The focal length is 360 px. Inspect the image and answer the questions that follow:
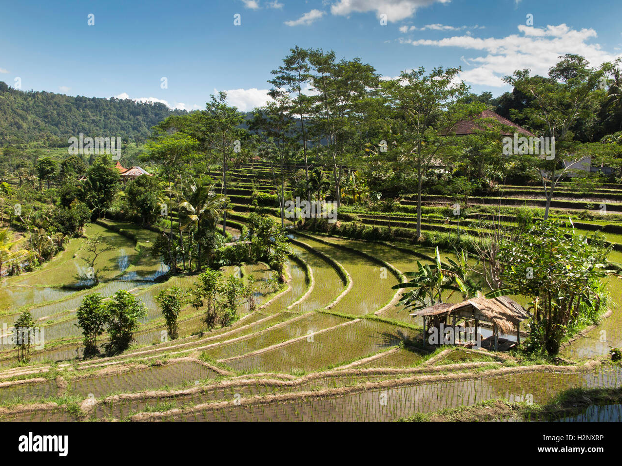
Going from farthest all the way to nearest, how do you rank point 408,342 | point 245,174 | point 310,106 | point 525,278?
point 245,174, point 310,106, point 408,342, point 525,278

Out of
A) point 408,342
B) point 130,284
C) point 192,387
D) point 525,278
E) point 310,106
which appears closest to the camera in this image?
point 192,387

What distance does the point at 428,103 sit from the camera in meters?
21.4

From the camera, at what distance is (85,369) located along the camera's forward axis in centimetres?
849

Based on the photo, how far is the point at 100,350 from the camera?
10307 millimetres

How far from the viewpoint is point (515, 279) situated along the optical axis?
29.7ft

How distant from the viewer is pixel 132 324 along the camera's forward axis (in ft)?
33.0

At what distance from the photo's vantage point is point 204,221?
1958 cm

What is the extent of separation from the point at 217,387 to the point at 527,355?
7350 mm

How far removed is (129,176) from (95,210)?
1694 centimetres

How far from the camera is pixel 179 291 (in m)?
11.4

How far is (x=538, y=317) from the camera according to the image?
9491mm

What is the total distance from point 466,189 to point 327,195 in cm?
1527

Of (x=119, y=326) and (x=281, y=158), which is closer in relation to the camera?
(x=119, y=326)

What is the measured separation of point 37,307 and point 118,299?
718cm

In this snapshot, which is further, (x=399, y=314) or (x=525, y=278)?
(x=399, y=314)

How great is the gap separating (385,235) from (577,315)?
48.5ft

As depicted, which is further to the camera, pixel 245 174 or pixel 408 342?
pixel 245 174

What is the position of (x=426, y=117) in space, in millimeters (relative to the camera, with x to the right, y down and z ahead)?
(6924, -6907, 21497)

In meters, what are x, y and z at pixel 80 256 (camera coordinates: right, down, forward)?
(-14.80, 1.50, 23.08)

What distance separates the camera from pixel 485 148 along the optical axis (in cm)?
2617

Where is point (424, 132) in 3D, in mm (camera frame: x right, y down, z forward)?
(6783, -6008, 21513)

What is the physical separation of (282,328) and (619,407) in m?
8.37
